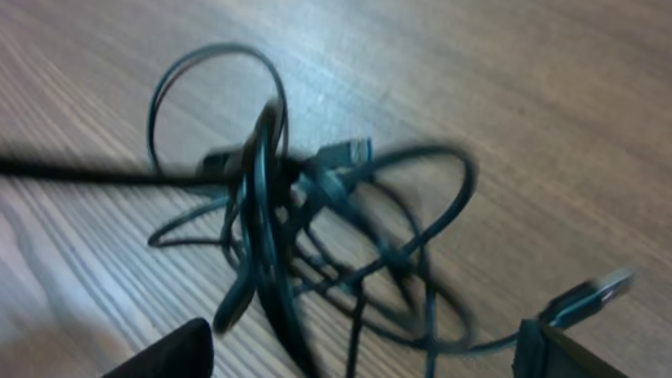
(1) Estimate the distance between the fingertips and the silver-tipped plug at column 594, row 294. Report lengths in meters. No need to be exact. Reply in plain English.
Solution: About 0.19 metres.
